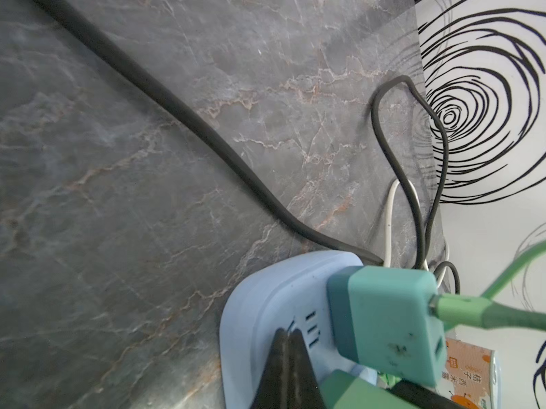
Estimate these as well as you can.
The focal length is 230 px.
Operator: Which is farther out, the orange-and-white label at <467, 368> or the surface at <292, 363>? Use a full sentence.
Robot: Of the pair the orange-and-white label at <467, 368> and the surface at <292, 363>, the one farther out is the orange-and-white label at <467, 368>.
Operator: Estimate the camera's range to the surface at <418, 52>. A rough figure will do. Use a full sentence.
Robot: The camera sees the surface at <418, 52> at a depth of 0.35 metres.
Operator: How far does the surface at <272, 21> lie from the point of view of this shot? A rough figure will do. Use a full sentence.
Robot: From the lens, the surface at <272, 21> is about 0.15 metres away.
